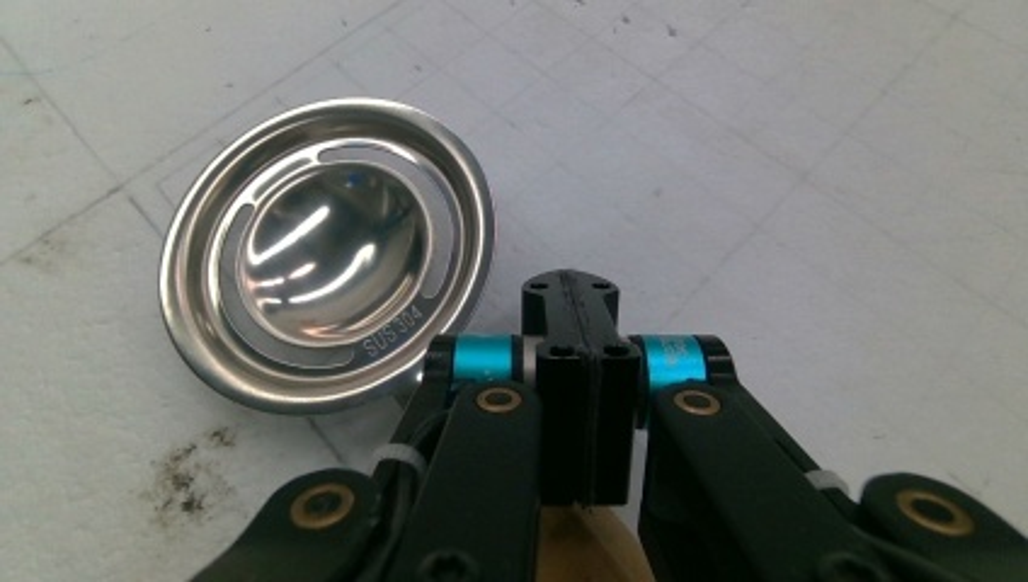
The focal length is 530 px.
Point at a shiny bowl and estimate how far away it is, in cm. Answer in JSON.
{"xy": [326, 258], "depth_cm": 12.1}
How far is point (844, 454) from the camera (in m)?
0.104
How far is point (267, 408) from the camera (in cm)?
10.4
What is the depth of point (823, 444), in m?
0.105
